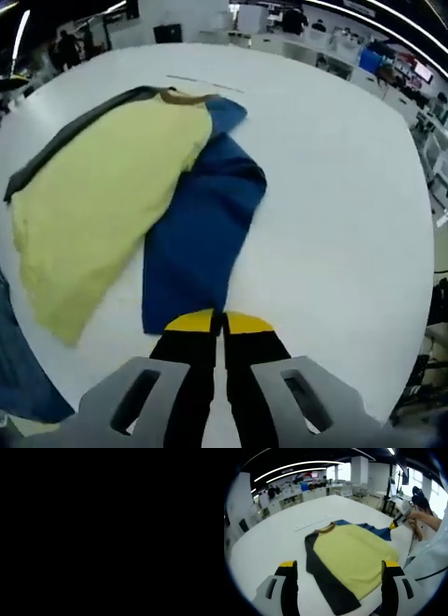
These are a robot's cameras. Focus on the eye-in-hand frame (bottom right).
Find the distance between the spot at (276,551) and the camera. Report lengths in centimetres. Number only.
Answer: 29.3
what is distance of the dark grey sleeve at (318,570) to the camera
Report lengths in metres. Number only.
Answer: 0.233
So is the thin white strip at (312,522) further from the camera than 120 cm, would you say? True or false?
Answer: False
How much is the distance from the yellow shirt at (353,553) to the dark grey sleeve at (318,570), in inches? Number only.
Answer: 6.4
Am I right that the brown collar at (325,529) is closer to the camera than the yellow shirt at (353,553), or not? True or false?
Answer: False
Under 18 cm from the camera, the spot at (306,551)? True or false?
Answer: False
